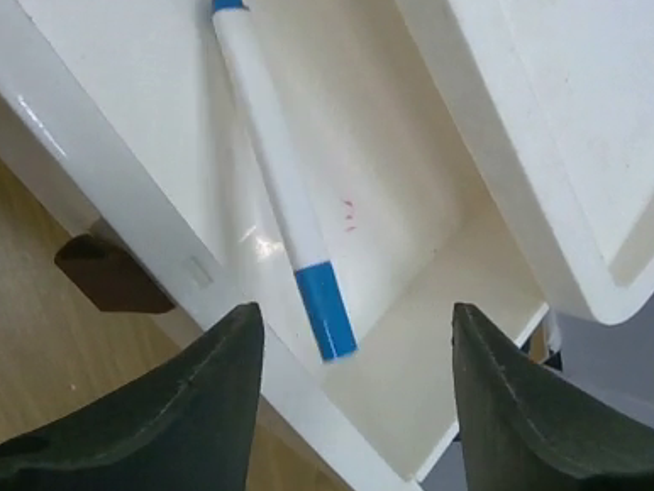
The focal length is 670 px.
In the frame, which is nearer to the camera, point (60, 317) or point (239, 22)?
point (239, 22)

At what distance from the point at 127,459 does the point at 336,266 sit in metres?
0.205

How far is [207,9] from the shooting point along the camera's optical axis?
220 mm

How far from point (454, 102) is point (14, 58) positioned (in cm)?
11.9

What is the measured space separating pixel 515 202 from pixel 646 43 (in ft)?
0.318

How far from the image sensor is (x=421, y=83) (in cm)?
27.9

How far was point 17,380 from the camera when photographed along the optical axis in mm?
366

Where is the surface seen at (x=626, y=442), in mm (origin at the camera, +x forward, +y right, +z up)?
(70, 33, -22)

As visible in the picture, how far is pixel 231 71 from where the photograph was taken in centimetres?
22.0

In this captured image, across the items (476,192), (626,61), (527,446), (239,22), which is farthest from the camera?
(476,192)

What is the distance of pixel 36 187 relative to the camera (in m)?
0.188

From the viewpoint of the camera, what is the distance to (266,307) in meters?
0.256

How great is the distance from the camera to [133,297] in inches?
7.07

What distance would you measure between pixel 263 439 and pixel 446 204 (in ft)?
0.819

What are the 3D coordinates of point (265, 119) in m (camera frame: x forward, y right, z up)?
(0.220, -0.020, 0.042)

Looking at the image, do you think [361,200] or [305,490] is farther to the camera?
[305,490]

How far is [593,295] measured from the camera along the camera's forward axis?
0.784 ft

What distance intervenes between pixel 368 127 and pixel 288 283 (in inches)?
2.79

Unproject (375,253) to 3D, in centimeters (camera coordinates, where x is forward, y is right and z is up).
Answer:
(28.7, 2.1, -0.3)

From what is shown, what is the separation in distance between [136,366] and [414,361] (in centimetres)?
20.3

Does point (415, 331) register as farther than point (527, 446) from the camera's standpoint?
Yes

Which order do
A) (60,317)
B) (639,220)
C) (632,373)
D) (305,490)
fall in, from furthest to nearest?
(632,373) → (305,490) → (60,317) → (639,220)

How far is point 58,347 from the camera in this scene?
0.376 m
